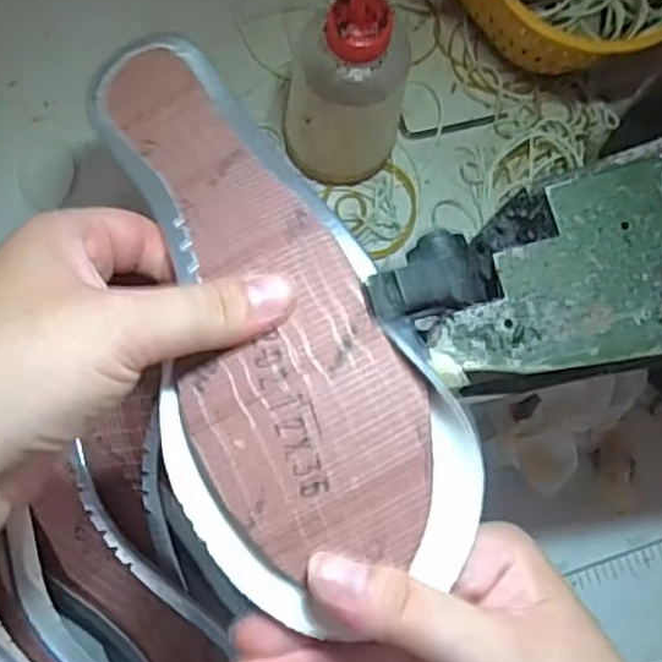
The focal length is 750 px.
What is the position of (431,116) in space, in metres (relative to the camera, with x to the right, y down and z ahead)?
(0.059, -0.127, 0.456)

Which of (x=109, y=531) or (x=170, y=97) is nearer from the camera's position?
(x=170, y=97)

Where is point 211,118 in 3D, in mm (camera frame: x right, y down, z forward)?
(-46, -81, 286)

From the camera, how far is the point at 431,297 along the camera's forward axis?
0.782 ft

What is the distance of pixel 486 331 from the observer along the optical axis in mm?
253

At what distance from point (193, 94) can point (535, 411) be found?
0.811 feet

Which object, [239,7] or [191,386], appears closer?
[191,386]

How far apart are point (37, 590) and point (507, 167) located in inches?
13.75

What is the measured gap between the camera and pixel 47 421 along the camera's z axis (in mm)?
191

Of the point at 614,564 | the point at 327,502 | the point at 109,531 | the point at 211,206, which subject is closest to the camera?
the point at 327,502

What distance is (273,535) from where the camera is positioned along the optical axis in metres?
0.231

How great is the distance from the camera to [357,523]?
0.234 metres

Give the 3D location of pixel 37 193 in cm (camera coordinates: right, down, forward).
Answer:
(-16.7, -7.8, 41.9)

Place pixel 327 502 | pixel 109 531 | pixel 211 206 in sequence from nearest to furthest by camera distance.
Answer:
pixel 327 502, pixel 211 206, pixel 109 531

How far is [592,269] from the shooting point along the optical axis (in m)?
0.261

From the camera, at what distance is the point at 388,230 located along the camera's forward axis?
1.453ft

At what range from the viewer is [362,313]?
242 millimetres

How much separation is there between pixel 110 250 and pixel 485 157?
276 millimetres

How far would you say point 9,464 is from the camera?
0.622 feet

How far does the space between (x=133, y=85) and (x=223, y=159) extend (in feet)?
0.182

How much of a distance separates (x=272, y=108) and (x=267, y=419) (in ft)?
0.865

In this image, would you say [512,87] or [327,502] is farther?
[512,87]

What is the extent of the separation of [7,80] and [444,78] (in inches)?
10.15
